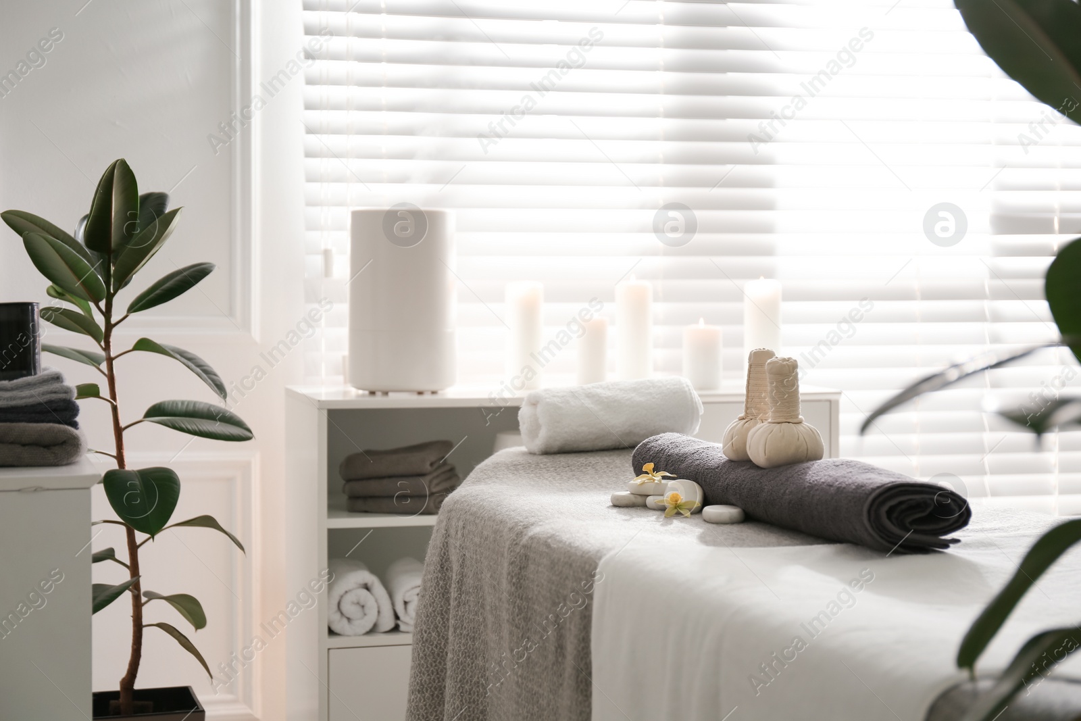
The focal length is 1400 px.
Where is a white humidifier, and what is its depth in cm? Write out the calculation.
Location: (403, 301)
Opposite edges: (400, 203), (403, 389)
Span in the image = sqrt((403 - 400)^2 + (389 - 203)^2) = 186 px
Actual span: about 35.7 cm
Distance = focal length * actual span / span in the image = 1400 * 35.7 / 186 = 268.7 cm
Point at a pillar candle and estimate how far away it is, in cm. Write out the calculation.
Location: (524, 332)
Opposite edges: (523, 388), (524, 281)
Span in the image = sqrt((524 - 523)^2 + (388 - 281)^2) = 107 px
Actual span: about 21.9 cm
Distance = focal length * actual span / span in the image = 1400 * 21.9 / 107 = 286.5 cm
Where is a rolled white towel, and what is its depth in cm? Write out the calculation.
Location: (607, 414)
Opposite edges: (520, 425), (700, 403)
Span in the image = sqrt((700 - 520)^2 + (425 - 403)^2) = 181 px
Actual span: about 29.9 cm
Distance = focal length * actual span / span in the image = 1400 * 29.9 / 181 = 231.3 cm
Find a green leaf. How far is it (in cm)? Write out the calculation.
Location: (948, 380)
Opposite edges: (859, 427), (1054, 342)
Span in the image = sqrt((1054 - 859)^2 + (427 - 342)^2) = 213 px
Actual span: about 17.2 cm
Distance = focal length * actual span / span in the image = 1400 * 17.2 / 213 = 113.1 cm
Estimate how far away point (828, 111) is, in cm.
325.7
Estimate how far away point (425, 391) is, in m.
2.72
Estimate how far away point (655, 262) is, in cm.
318.4
